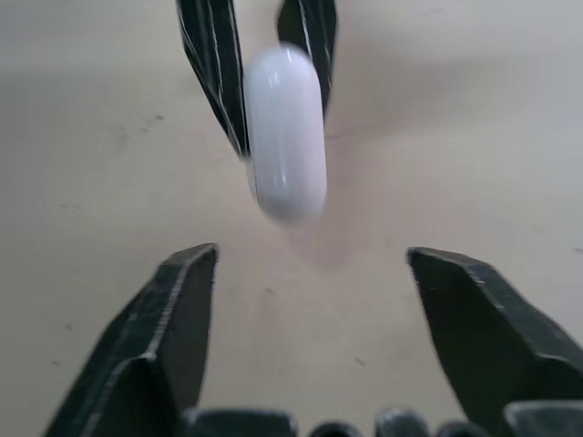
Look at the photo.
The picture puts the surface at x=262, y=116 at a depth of 9.7 centimetres.
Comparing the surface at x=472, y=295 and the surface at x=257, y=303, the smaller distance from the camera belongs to the surface at x=472, y=295.
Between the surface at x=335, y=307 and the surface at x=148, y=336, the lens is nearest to the surface at x=148, y=336.
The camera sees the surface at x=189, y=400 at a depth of 7.0 centimetres.
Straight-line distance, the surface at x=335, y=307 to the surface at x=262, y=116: 7.9 centimetres.
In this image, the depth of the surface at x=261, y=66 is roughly 9.6 centimetres.
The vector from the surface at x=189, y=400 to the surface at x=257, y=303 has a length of 6.9 centimetres.
